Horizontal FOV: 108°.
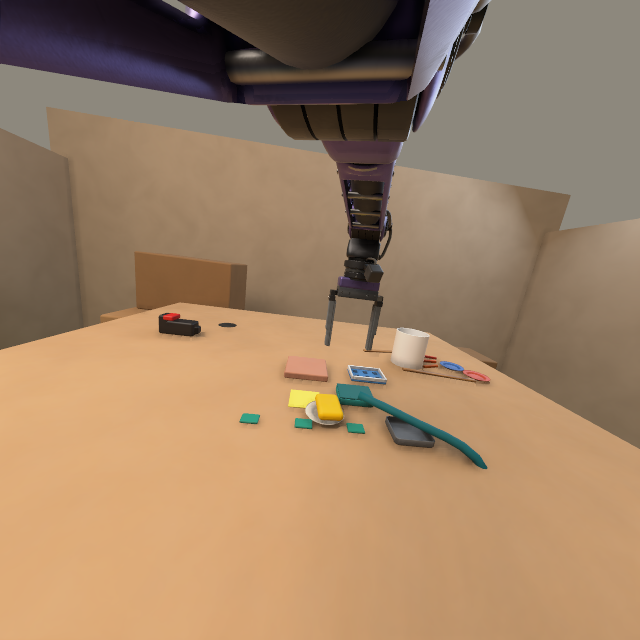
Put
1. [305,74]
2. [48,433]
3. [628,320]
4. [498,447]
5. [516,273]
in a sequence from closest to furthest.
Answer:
[305,74], [48,433], [498,447], [628,320], [516,273]

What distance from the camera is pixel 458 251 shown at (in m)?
2.520

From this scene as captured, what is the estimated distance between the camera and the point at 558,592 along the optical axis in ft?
0.929

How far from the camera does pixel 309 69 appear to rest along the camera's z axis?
0.237 ft

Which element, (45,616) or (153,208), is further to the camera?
(153,208)

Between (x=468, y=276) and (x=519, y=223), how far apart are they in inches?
29.05

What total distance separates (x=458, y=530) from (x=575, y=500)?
0.273 metres

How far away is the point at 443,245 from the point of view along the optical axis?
2.500 m

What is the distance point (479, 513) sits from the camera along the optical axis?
370mm

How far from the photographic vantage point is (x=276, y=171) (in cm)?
228.4

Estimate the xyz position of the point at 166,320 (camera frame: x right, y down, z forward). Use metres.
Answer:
(-0.627, 0.002, 0.940)

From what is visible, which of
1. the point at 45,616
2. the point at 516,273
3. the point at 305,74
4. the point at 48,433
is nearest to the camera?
the point at 305,74

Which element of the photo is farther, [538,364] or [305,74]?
[538,364]

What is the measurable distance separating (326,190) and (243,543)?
8.537 ft

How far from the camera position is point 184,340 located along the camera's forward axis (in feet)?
3.004

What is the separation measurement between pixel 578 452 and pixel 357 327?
1086 mm

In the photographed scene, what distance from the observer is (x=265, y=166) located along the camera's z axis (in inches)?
89.38

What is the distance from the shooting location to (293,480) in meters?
0.383

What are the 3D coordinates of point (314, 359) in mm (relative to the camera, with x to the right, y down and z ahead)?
(-20, 145, 845)

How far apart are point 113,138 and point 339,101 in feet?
10.831

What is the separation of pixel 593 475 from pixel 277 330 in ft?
3.686

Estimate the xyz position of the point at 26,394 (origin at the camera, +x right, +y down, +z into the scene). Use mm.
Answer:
(-635, 161, 498)

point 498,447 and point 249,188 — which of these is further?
point 249,188
